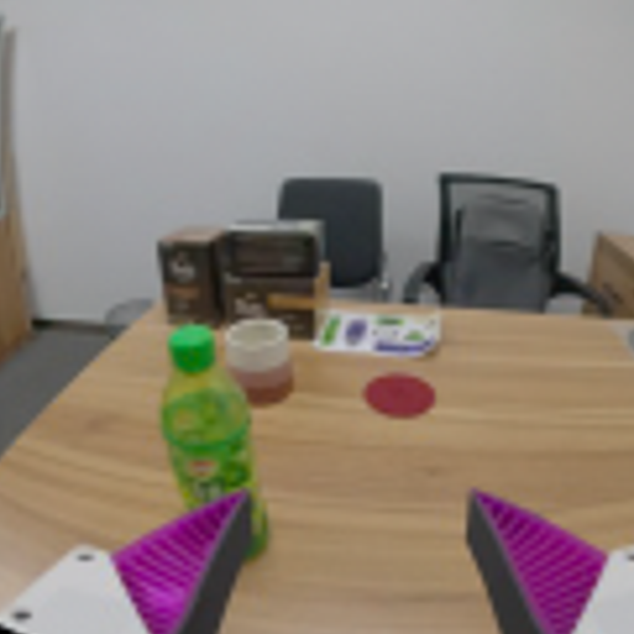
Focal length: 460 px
If you measured straight from the wooden table near 552,468 to the point at 290,175 with a ruler, what would you get, in feet?
5.3 ft
how far between the point at 406,2 and the point at 206,453
I need it in feet.
5.9 ft
What's the distance to the point at 206,453 from the camera position, in feet?
0.9 ft
Please report the distance between the lens and the wooden table near 552,468. I need it in feet.
1.4 ft
Distance from camera: which is greater, the point at 406,2 or the point at 243,385?
The point at 406,2
